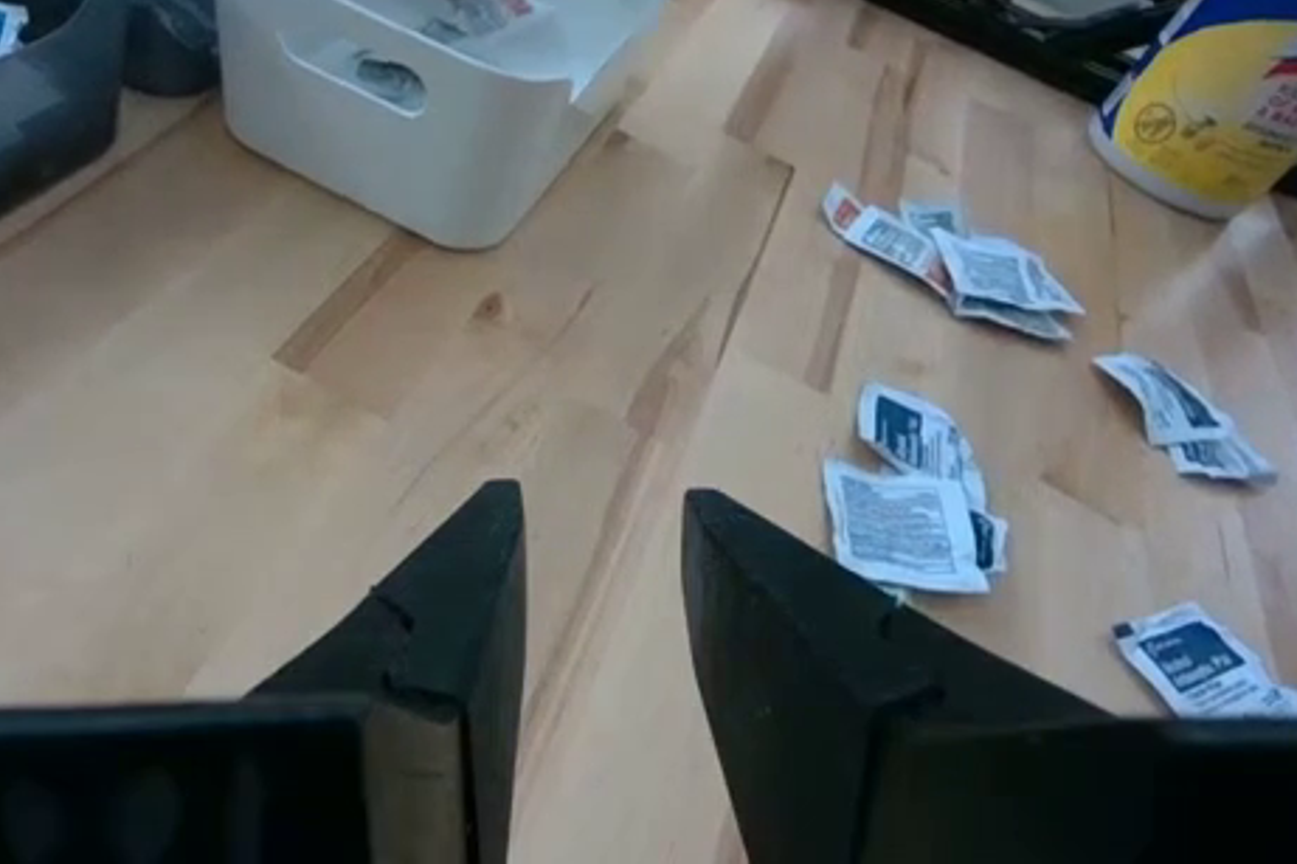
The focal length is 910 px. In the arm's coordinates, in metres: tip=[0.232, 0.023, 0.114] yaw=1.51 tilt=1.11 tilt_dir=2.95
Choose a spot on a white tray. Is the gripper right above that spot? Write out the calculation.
White tray: at (440, 161)
Going straight down, the gripper lands at: (413, 859)
Offset right in the picture ≈ -0.016 m (measured parallel to the ground, though from here the point appears right of the landing spot)
Offset up in the picture ≈ 0.228 m
Picture right, in the arm's axes = (cos(yaw), sin(yaw)) = (cos(1.51), sin(1.51)) = (0.061, 0.998)
Picture up, in the arm's axes = (-sin(yaw), cos(yaw)) = (-0.998, 0.061)
Move = offset right × picture right + offset up × picture up = -0.016 × (0.061, 0.998) + 0.228 × (-0.998, 0.061) = (-0.229, -0.002) m
Goal = tip + move = (0.232, 0.023) + (-0.229, -0.002) = (0.003, 0.021) m
Length of the move = √((-0.229)² + (-0.002)²) = 0.229 m
Lined up (within 0.02 m)? 0.229 ≥ 0.02, so no
